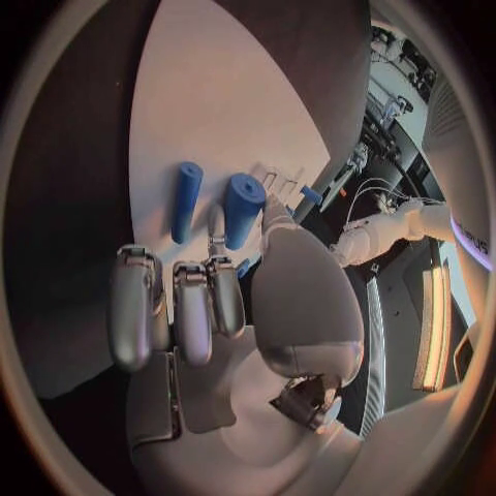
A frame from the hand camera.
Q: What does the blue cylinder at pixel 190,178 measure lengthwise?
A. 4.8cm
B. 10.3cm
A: A
